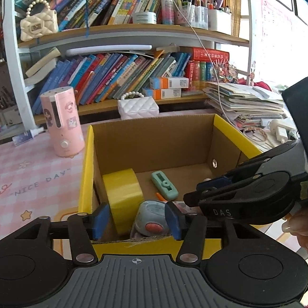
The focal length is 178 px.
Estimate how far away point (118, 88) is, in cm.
64.1
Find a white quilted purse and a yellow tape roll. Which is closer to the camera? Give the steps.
White quilted purse: pixel (138, 108), depth ≈ 54.7 cm
Yellow tape roll: pixel (123, 189), depth ≈ 21.8 cm
Compare the depths: 21.8 < 54.7
Closer: yellow tape roll
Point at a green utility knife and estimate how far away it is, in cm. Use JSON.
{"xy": [164, 185], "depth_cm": 30.7}
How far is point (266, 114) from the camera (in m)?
0.500
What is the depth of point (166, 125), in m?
0.309
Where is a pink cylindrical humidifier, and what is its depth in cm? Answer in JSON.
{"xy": [63, 123], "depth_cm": 37.6}
